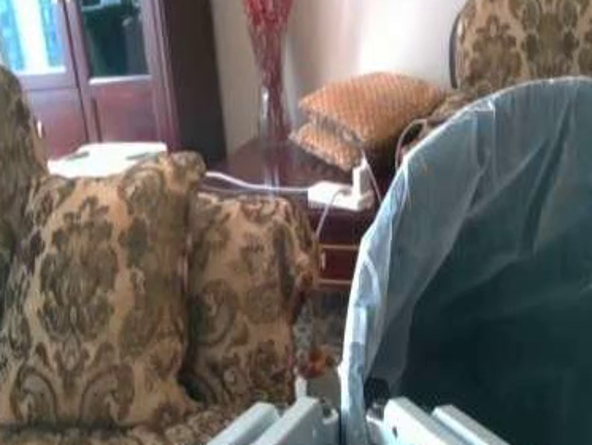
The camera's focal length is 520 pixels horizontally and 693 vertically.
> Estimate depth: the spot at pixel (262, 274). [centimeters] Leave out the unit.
106.0
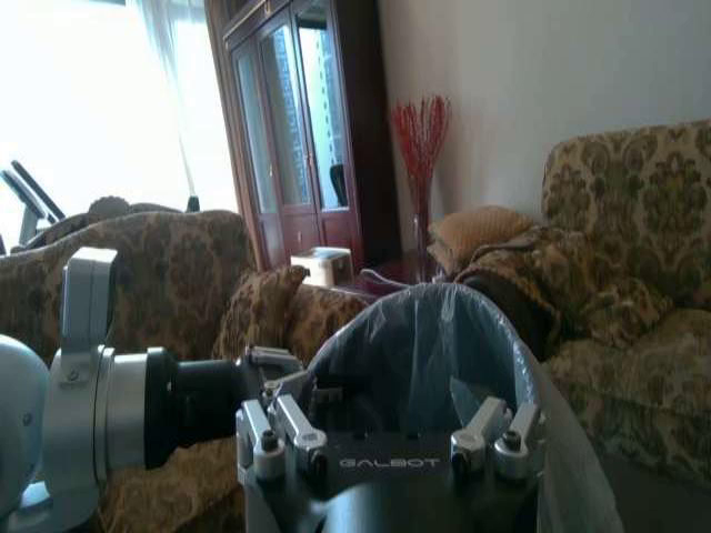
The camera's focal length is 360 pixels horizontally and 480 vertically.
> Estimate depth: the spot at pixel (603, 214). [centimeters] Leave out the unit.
157.1
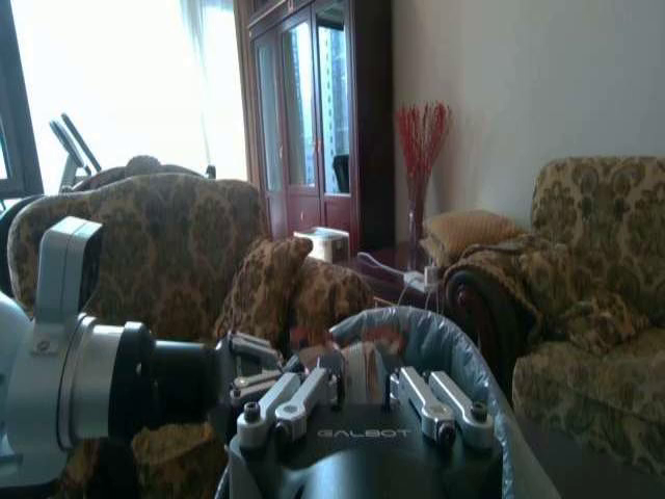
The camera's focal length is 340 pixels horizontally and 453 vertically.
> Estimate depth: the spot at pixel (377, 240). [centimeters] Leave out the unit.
283.8
